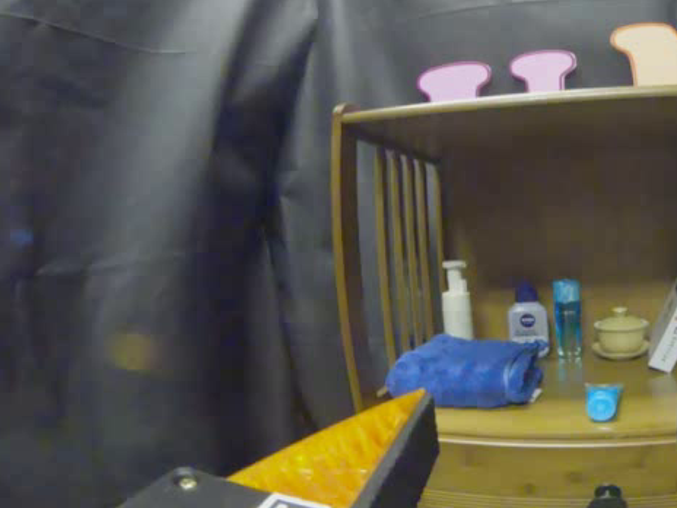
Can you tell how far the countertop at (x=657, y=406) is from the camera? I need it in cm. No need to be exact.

Close to 42 centimetres.

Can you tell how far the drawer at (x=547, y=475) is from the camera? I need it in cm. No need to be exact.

Close to 42 centimetres.

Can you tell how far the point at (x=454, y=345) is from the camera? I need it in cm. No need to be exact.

Close to 61 centimetres.

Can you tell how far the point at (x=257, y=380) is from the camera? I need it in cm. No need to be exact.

Close to 93 centimetres.

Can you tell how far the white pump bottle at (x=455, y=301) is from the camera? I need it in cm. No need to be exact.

Close to 71 centimetres.

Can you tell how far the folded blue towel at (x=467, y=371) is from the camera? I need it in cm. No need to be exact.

Close to 52 centimetres.

